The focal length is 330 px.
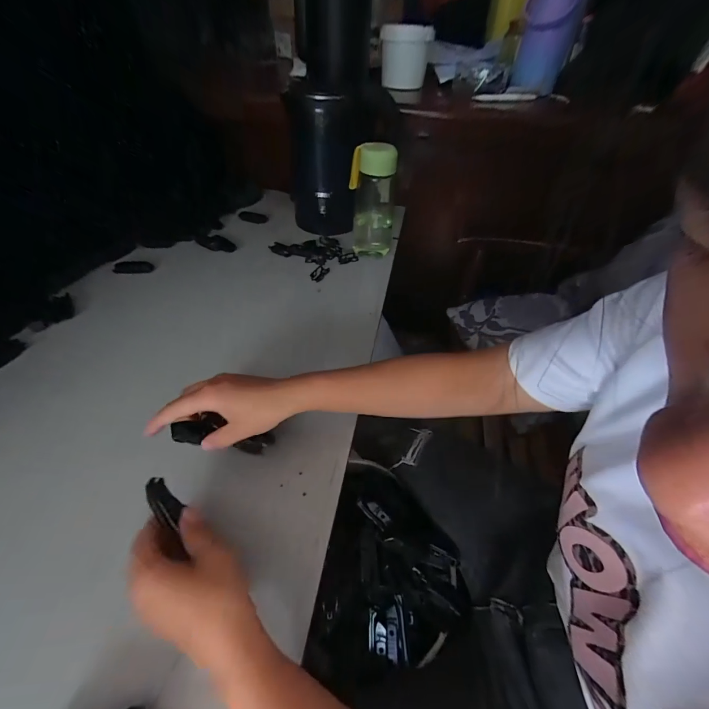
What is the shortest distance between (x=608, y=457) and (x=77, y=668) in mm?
489

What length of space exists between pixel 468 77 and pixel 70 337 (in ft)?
3.098

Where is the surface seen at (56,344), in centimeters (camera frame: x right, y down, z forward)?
(-45.1, -1.5, 49.4)

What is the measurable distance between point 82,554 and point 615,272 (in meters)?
1.031

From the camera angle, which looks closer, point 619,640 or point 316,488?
point 619,640

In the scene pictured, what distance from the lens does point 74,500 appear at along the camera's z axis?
15.11 inches

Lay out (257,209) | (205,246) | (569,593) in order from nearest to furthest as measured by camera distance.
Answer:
1. (569,593)
2. (205,246)
3. (257,209)

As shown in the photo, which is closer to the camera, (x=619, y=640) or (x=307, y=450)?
(x=619, y=640)

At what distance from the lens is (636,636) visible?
18.5 cm

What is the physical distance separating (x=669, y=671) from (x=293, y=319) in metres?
0.654

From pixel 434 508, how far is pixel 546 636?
0.195m

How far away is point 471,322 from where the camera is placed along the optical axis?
808 mm

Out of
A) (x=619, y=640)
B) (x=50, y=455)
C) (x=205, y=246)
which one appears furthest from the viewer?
(x=205, y=246)

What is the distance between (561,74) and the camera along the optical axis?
73.0cm

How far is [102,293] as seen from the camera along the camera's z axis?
0.599 m

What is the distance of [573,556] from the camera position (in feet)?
0.861

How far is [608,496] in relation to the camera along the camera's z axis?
0.230 meters

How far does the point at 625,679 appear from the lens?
0.586ft

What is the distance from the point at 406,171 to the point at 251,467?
30.37 inches

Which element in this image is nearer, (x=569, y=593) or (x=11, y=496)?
(x=569, y=593)

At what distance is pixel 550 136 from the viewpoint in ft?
2.489

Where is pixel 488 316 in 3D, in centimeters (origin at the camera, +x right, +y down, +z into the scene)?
(32.0, -9.0, 77.9)

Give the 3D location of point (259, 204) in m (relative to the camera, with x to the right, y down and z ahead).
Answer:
(-0.227, -0.356, 0.778)
